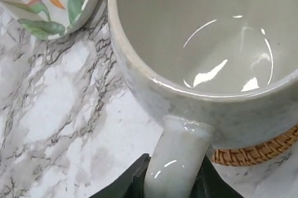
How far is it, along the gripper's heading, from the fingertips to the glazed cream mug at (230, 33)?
61mm
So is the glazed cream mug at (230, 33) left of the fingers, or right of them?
Right
